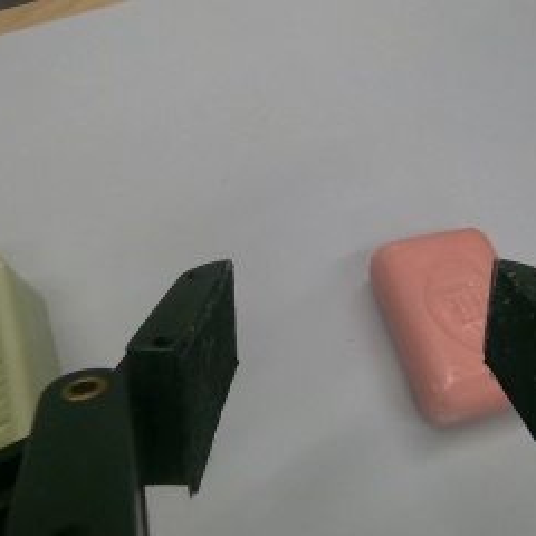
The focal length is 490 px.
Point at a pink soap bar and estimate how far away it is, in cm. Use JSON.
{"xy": [429, 271], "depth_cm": 20.3}
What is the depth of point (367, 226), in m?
0.246
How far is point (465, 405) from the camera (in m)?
0.176
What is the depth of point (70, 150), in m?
0.269
